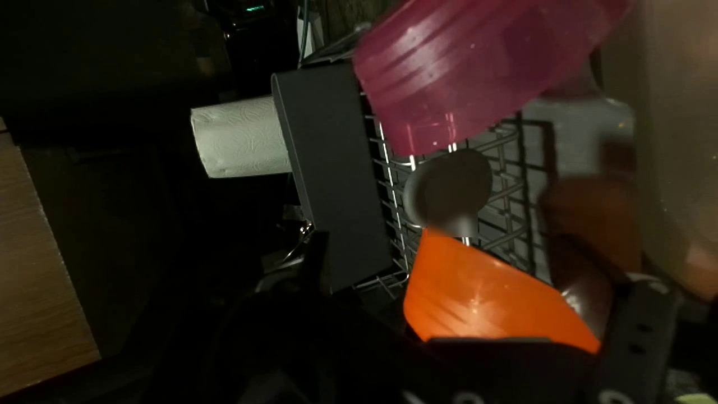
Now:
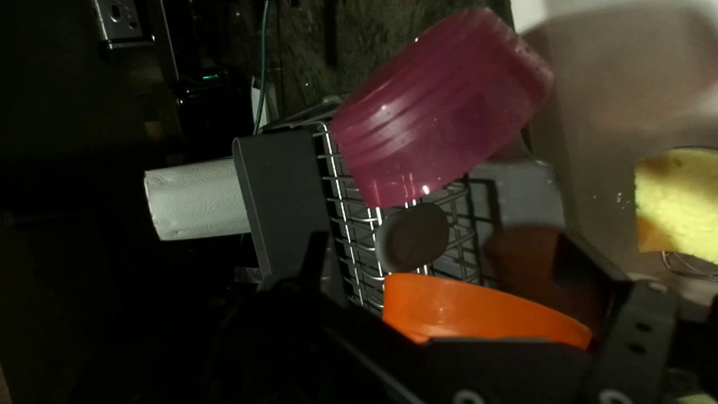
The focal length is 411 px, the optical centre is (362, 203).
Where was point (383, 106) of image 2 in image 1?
[409, 30]
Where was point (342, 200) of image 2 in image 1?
[384, 140]
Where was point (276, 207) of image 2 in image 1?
[316, 147]
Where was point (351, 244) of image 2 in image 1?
[393, 188]
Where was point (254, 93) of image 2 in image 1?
[299, 25]
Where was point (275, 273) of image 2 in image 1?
[316, 215]
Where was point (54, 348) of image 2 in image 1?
[122, 273]
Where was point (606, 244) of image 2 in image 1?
[686, 200]
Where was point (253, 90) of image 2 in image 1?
[298, 21]
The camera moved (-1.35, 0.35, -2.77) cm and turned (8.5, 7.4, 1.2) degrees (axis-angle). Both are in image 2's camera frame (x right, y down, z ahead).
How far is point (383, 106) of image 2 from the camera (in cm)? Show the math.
Same point in image 1: (409, 30)
Lens distortion: small
Without the rotation = (409, 30) rotated by (-8.5, -7.4, -1.2) degrees = (352, 98)
Shift in x = 352 - 383 = -31 px
Pixels from centre = 352 - 362 = -10 px
Depth = (focal length × move right - pixels from centre × move ahead) / shift = (411 × (-1.35) - (-10) × (-2.77)) / (-31) = (-554.85 - 27.7) / (-31) = -582.55 / (-31) = 18.8 cm
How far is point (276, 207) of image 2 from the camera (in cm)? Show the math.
Same point in image 1: (316, 147)
Lens distortion: small
Without the rotation = (316, 147) rotated by (-8.5, -7.4, -1.2) degrees = (261, 209)
Shift in x = 261 - 276 = -15 px
Pixels from centre = 261 - 362 = -101 px
Depth = (focal length × move right - pixels from centre × move ahead) / shift = (411 × (-1.35) - (-101) × (-2.77)) / (-15) = (-554.85 - 279.77) / (-15) = -834.62 / (-15) = 55.6 cm
